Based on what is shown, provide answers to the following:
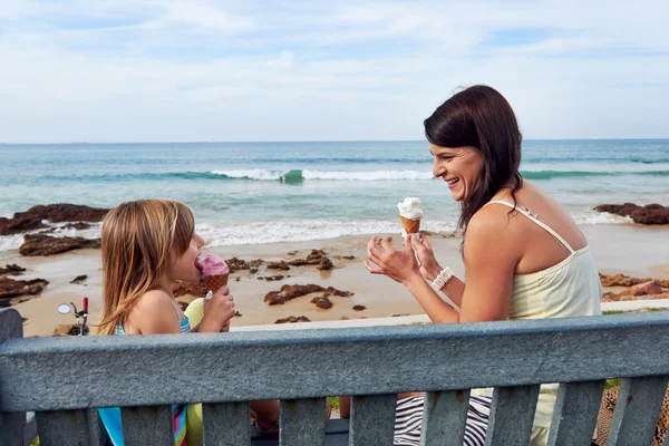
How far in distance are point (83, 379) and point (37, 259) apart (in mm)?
11228

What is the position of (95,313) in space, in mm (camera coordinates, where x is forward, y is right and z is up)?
(7559, -3051, -1159)

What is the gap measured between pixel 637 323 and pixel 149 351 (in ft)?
3.54

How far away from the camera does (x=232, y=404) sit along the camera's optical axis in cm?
130

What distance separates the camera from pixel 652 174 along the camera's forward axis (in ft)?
112

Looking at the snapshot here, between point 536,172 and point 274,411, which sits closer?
point 274,411

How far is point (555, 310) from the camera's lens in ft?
7.02

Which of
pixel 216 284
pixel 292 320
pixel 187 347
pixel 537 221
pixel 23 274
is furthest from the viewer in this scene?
pixel 23 274

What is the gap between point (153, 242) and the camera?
2387 mm

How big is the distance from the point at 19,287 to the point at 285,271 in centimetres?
402

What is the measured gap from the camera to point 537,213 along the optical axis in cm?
214

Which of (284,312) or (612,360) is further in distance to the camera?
(284,312)

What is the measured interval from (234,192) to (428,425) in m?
23.9

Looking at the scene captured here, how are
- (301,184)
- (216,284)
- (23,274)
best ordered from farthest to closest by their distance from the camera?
(301,184) > (23,274) > (216,284)

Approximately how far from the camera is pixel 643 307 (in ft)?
20.1

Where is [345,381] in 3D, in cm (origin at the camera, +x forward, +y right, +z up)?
(127, 2, -34)

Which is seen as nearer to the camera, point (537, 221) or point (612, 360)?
point (612, 360)

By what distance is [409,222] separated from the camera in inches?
137

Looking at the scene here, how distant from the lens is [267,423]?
2252 mm

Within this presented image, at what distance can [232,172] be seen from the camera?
34531 mm

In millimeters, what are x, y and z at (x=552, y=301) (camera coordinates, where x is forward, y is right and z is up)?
(2145, 789, -285)

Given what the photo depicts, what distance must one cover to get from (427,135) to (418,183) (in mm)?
27119

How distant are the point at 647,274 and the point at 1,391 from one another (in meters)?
10.1
